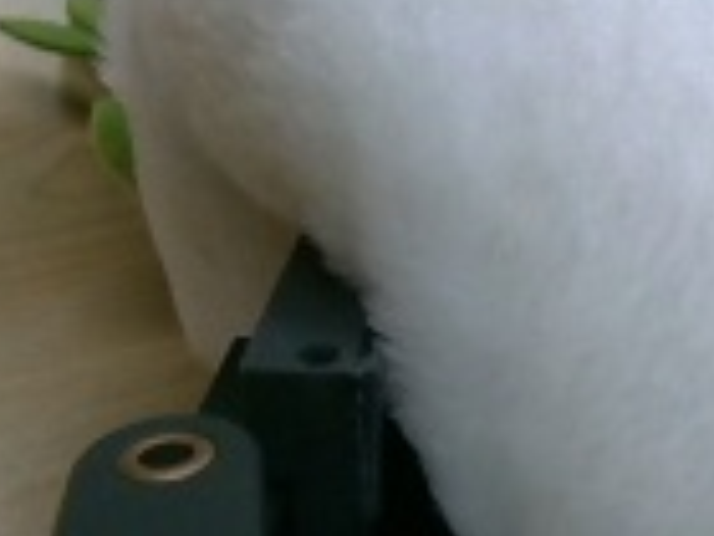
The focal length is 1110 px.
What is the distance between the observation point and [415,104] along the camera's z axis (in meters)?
0.08

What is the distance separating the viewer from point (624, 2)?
0.08 m

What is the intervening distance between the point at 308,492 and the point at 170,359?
0.361 feet

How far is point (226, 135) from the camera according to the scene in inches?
3.70

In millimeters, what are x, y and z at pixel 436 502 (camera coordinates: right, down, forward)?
(6, 18, 85)

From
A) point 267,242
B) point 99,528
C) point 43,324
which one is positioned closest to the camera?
point 99,528

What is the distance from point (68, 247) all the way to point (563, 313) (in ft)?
0.43

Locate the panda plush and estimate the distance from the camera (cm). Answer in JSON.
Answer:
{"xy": [629, 84], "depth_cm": 7.6}

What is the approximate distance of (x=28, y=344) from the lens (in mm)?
183

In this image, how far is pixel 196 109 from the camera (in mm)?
96

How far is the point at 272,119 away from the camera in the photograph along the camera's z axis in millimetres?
88

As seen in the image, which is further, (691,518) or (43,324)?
(43,324)

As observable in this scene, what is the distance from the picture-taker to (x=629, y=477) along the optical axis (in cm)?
7.7

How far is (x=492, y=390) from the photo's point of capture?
0.265 feet

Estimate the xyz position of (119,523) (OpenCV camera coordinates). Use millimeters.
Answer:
(-14, 15, 68)

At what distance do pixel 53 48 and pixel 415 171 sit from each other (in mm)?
145

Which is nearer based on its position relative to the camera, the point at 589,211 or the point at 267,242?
the point at 589,211
